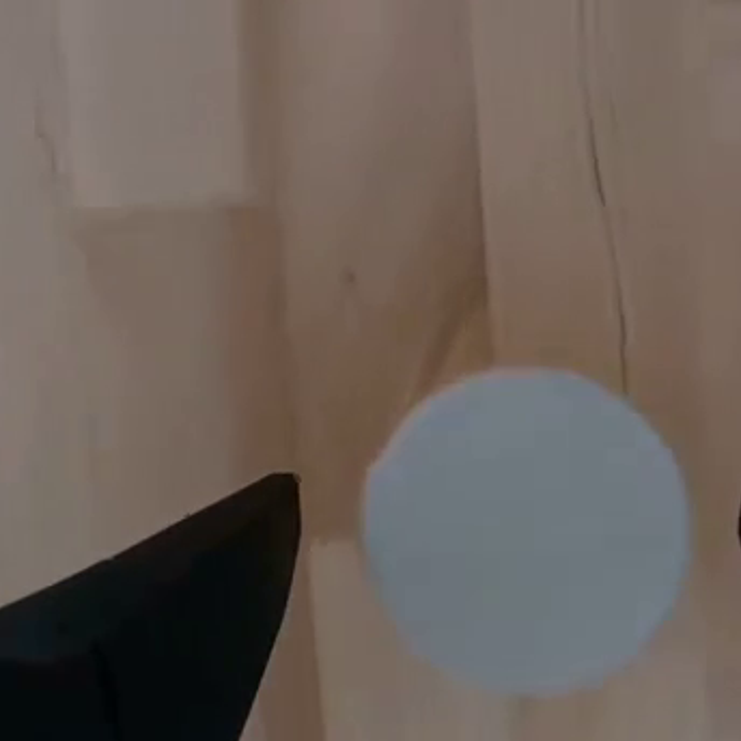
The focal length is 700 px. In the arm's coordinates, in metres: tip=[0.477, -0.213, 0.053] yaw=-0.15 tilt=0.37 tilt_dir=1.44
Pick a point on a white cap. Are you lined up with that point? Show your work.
White cap: at (526, 591)
Going straight down, the gripper lands at: (534, 515)
Offset right in the image ~ -0.003 m
Offset up in the image ~ -0.009 m
Image right, in the arm's axes = (cos(yaw), sin(yaw)) = (cos(-0.15), sin(-0.15)) = (0.989, -0.149)
Image up, in the arm's axes = (-sin(yaw), cos(yaw)) = (0.149, 0.989)
Move = offset right * image right + offset up * image up = -0.003 * (0.989, -0.149) + (-0.009) * (0.149, 0.989) = (-0.004, -0.008) m
New position = tip + move = (0.477, -0.213) + (-0.004, -0.008) = (0.473, -0.221) m
Distance to move = sqrt((-0.004)**2 + (-0.008)**2) = 0.009 m
Lined up (within 0.02 m)? 0.009 < 0.02, so yes
